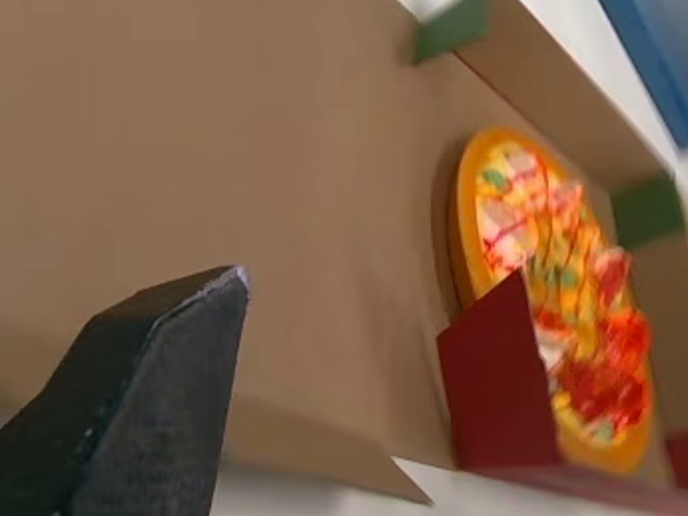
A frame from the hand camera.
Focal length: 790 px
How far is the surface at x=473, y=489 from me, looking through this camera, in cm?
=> About 26.9 centimetres
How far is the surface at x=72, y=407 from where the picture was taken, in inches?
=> About 2.7 inches
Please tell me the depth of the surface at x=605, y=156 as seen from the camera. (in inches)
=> About 17.4 inches
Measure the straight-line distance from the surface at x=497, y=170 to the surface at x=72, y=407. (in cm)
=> About 28.0 centimetres
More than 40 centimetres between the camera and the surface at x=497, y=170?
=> No
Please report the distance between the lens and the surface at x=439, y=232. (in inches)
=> About 12.3 inches
